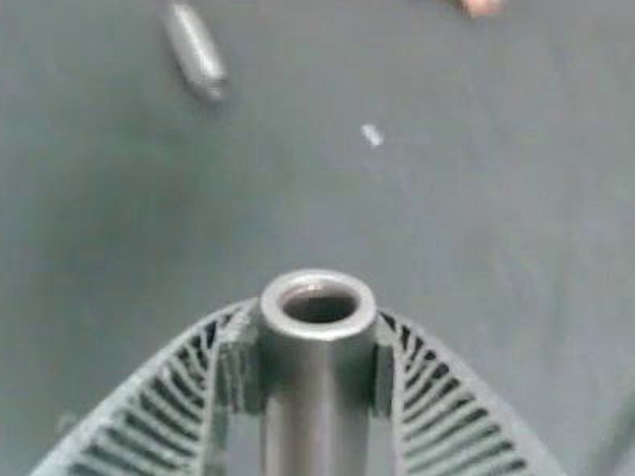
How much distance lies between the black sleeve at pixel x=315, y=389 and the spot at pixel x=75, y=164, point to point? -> 20.7 cm.
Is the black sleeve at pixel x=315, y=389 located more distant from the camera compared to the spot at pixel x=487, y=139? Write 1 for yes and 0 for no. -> 0
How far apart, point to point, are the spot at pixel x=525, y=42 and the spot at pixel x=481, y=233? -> 8.0 cm.
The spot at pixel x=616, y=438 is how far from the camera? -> 23.6 cm.
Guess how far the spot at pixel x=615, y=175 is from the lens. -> 25.9 cm.
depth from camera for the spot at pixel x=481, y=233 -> 26.1 cm.
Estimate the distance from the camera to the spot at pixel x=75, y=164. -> 29.4 cm.
